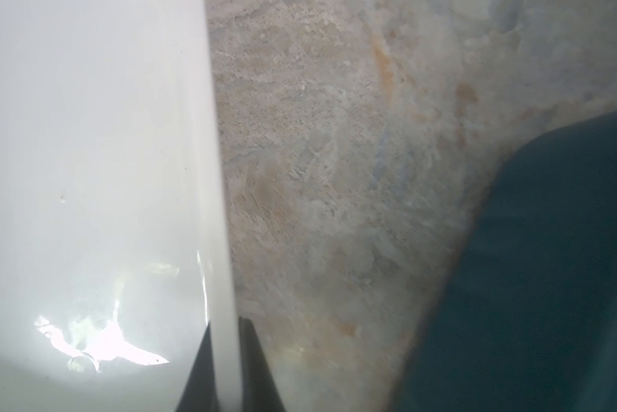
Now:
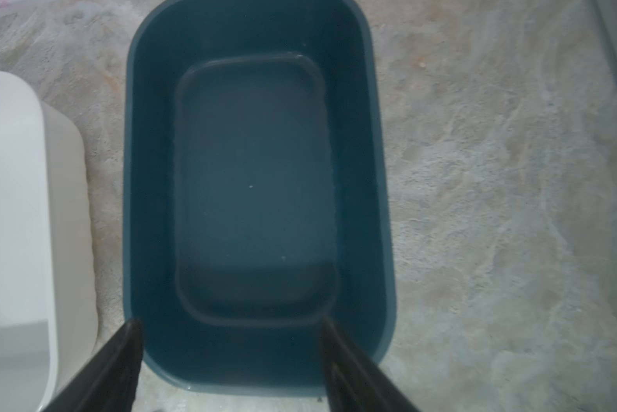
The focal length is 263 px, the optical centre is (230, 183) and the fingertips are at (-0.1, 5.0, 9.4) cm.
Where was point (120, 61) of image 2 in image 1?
[416, 39]
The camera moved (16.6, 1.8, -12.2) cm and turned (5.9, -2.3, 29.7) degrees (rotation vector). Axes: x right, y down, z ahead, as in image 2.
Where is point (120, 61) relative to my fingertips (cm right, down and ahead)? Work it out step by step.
In image 1: (416, 39)
Lens distortion: small
Without the rotation = (416, 39) rotated by (-5.9, 2.3, -29.7) degrees = (333, -2)
Shift in x = 333 - 120 = 213 px
Pixels from centre = 333 - 230 = 103 px
Depth = (focal length * move right - pixels from centre * move ahead) / shift = (263 * 16.6 - 103 * (-12.2)) / 213 = (4365.8 - (-1256.6)) / 213 = 5622.4 / 213 = 26.4 cm
Right of the camera ≈ -11.0 cm
Down from the camera ≈ -11.4 cm
From the fingertips = (right, down, depth) - fingertips = (-11.0, -11.4, 26.4) - (-0.1, 5.0, 9.4) = (-10.9, -16.4, 17.0) cm
Would the fingertips close on that exact spot? no
